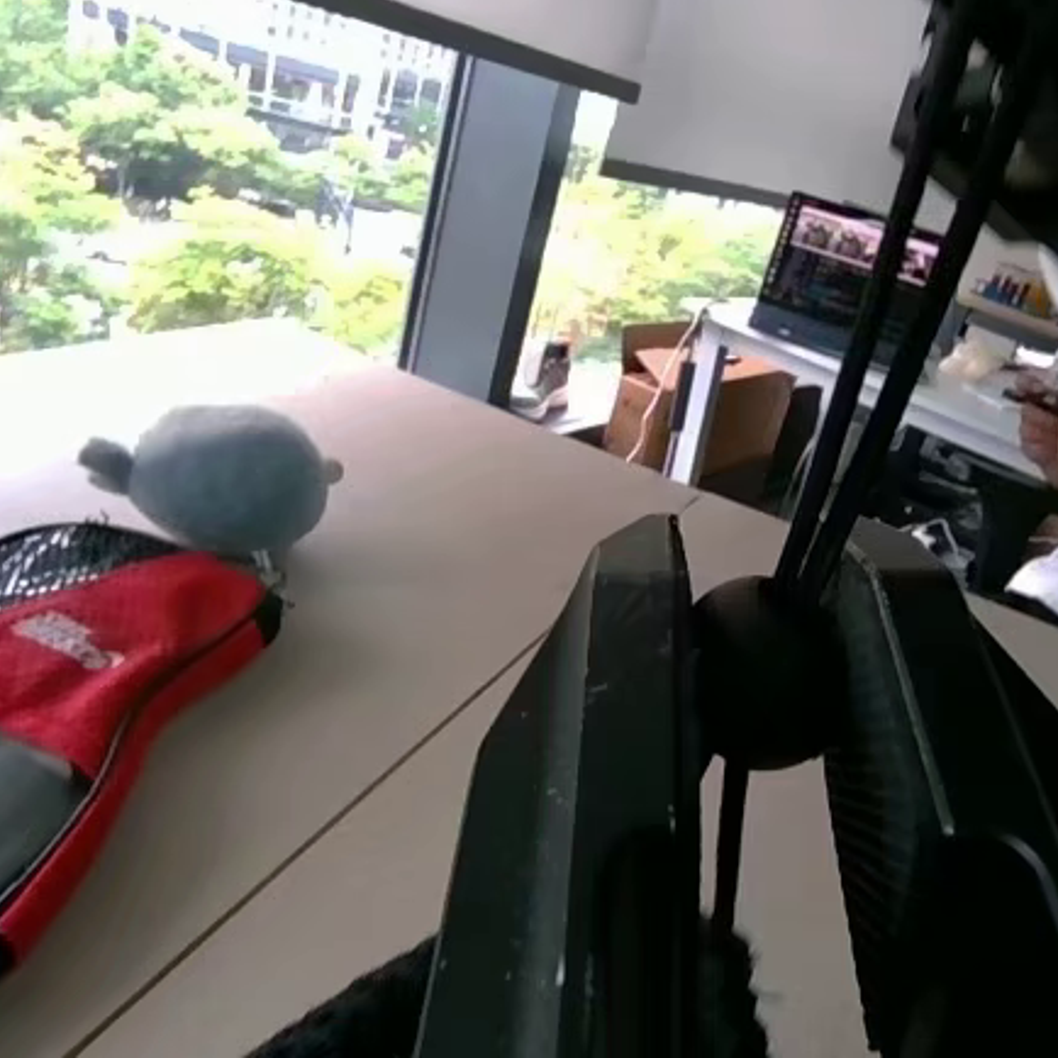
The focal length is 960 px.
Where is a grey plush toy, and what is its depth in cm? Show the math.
Location: (220, 474)
Opposite edges: (154, 424), (308, 531)
Apparent size = √((308 − 154)² + (531 − 424)²) = 188 px
True size ≈ 7.8 cm
Distance from the camera = focal length × true size ÷ apparent size = 960 × 7.8 ÷ 188 = 39.8 cm
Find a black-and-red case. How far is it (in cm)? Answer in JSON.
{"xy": [40, 717], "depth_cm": 27.9}
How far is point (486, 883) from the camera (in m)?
0.062
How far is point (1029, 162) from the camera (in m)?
0.120
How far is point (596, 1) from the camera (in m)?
1.320
